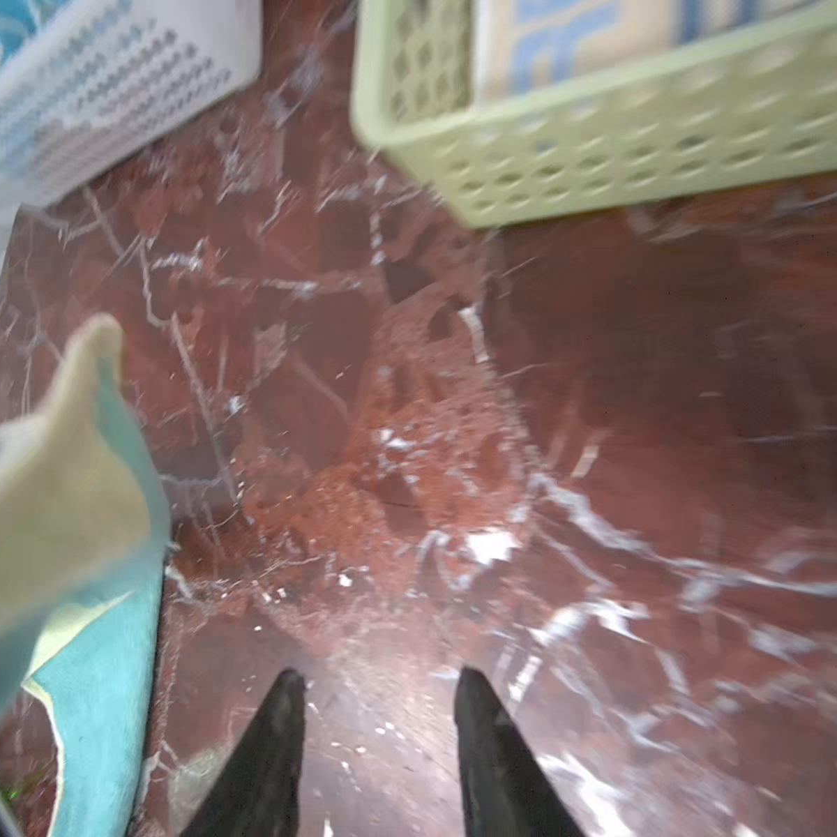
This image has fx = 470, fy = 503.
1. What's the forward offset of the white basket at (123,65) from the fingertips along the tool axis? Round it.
about 11 inches
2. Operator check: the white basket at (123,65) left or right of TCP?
left
